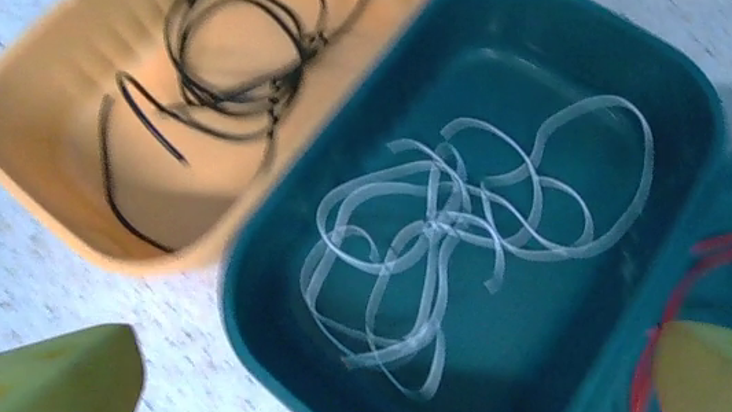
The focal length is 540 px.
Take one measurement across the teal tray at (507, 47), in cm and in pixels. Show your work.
Physical span ≈ 16.0 cm
Edge pixels: (310, 151), (629, 311)
Span in the image = √((629 − 310)² + (311 − 151)²) = 357 px
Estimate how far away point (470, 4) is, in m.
0.305
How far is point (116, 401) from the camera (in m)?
0.087
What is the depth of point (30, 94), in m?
0.296
